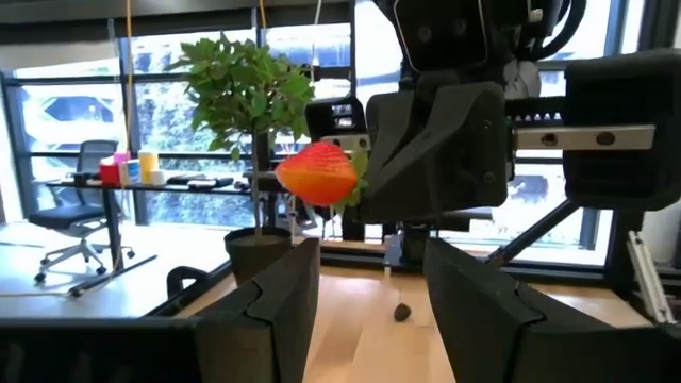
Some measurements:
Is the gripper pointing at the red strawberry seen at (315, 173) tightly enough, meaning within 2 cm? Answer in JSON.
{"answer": false}
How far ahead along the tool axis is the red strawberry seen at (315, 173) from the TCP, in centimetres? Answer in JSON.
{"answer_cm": 0.7}
